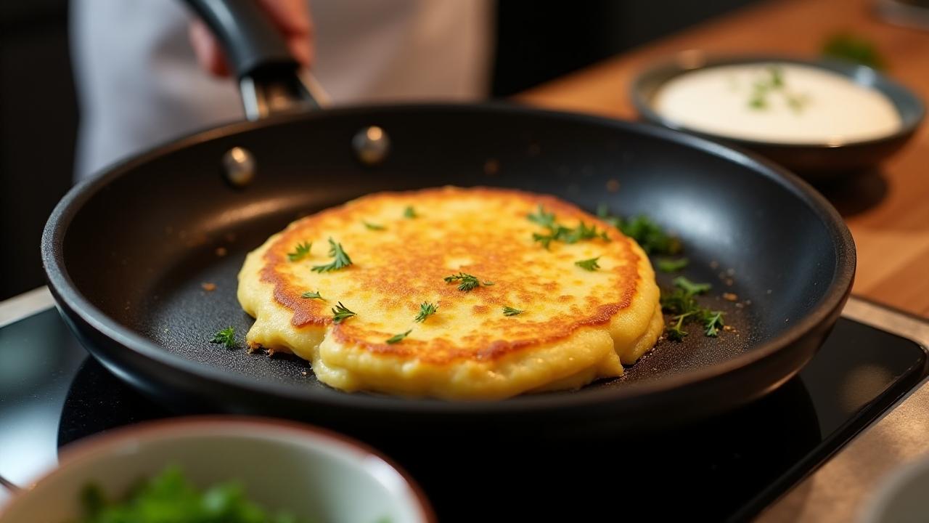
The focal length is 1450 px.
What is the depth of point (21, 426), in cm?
46.3
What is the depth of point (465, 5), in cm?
91.3
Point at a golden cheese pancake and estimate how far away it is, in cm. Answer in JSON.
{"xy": [454, 295], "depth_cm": 50.4}
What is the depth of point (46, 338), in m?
0.514
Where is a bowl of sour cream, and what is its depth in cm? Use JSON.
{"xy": [782, 107], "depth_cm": 71.0}
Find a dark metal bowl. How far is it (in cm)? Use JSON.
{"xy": [792, 154], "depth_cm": 63.8}
